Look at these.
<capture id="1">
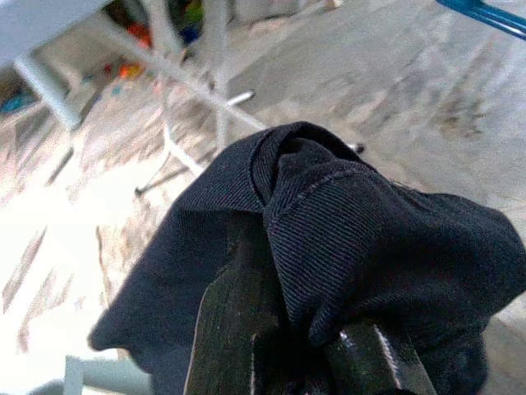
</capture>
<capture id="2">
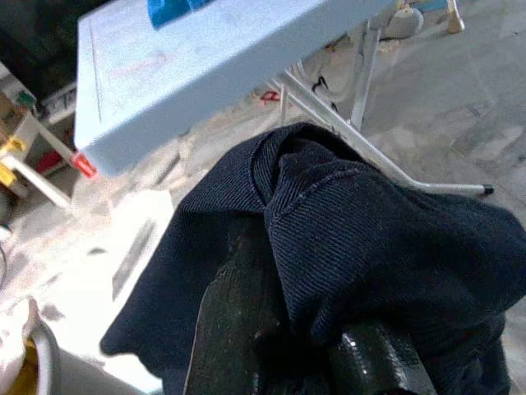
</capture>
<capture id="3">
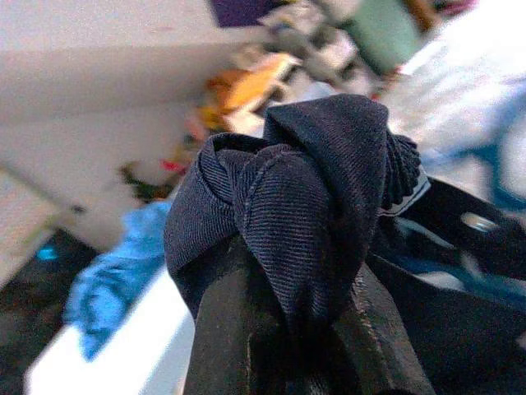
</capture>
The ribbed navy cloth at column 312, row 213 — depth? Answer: Roughly 6.0 centimetres.
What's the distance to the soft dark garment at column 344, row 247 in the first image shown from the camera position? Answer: I'd estimate 5.7 centimetres.
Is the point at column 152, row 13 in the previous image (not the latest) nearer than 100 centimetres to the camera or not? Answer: Yes
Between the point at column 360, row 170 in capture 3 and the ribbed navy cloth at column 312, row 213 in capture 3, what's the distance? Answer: They're about 1.6 centimetres apart.
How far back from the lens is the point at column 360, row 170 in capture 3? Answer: 6.9 centimetres.
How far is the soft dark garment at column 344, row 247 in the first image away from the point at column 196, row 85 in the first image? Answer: 70.9 centimetres or so.
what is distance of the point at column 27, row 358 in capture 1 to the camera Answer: Estimated at 98.5 centimetres.
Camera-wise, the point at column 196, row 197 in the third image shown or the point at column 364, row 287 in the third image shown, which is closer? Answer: The point at column 364, row 287 in the third image shown is closer.
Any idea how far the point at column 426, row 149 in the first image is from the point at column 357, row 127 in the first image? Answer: They're about 23.3 centimetres apart.
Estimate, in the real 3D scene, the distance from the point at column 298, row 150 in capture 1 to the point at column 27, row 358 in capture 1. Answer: It comes to 124.5 centimetres.
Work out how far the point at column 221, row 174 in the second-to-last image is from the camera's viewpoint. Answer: Looks like 9.0 centimetres.
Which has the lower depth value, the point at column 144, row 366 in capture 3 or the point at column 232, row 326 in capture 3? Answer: The point at column 232, row 326 in capture 3 sits closer.
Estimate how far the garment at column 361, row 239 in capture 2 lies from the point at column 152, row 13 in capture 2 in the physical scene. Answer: About 54.4 centimetres apart.
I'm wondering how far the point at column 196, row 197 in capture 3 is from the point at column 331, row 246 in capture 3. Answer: Best guess: 3.9 centimetres.
